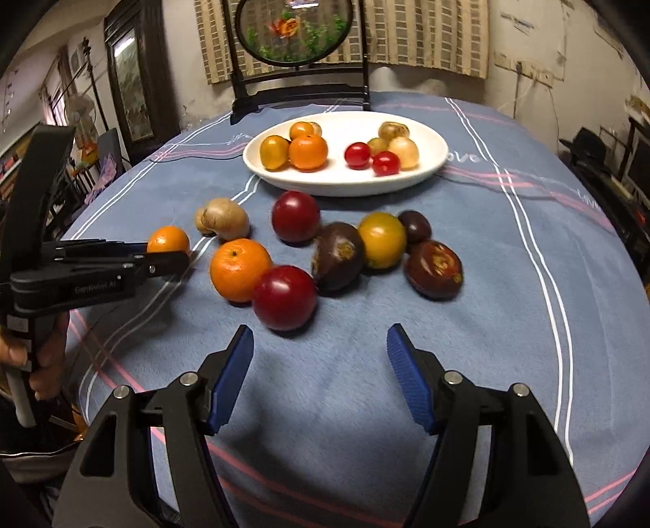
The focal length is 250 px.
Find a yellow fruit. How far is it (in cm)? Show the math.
Location: (382, 233)
Endpoints: (377, 211), (390, 267)
Apparent span = √((390 − 377)² + (267 − 211)²) = 57 px
Real span ≈ 3.9 cm
Depth = focal length × real span ÷ apparent span = 250 × 3.9 ÷ 57 = 17.1 cm
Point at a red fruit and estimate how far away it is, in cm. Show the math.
Location: (285, 292)
Endpoints: (268, 327), (302, 269)
Apparent span = √((302 − 268)² + (327 − 269)²) = 67 px
Real span ≈ 3.8 cm
Depth = focal length × real span ÷ apparent span = 250 × 3.8 ÷ 67 = 14.2 cm
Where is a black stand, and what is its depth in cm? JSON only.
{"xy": [244, 103], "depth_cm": 56.0}
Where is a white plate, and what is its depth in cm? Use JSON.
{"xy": [344, 129], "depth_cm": 35.6}
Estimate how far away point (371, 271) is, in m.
0.174
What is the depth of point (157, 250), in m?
0.170
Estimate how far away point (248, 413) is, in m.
0.113
